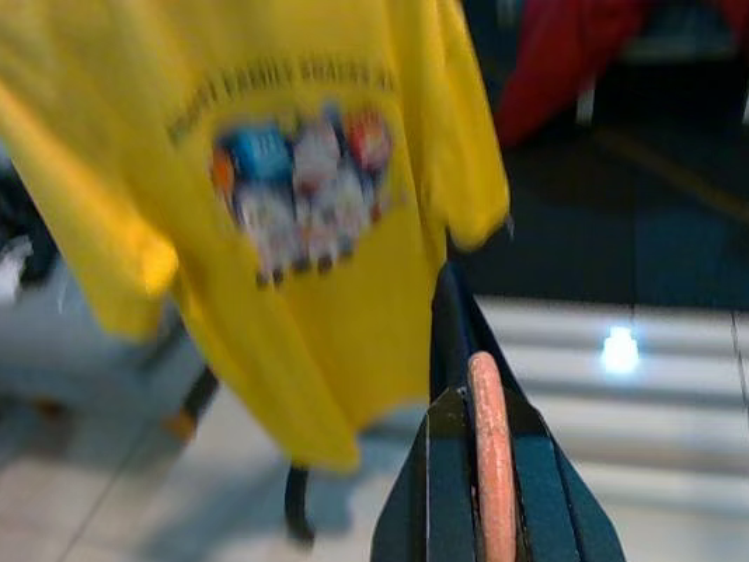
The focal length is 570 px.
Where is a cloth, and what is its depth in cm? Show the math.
Position in the image: (265, 164)
Edges: (54, 234), (488, 234)
Apparent span = 488 - 54 = 434 px
True span ≈ 38.7 cm
Distance from the camera = focal length · true span / apparent span = 570 · 38.7 / 434 = 50.8 cm
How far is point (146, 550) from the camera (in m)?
0.930
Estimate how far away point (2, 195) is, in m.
0.907
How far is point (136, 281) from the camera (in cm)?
45.5
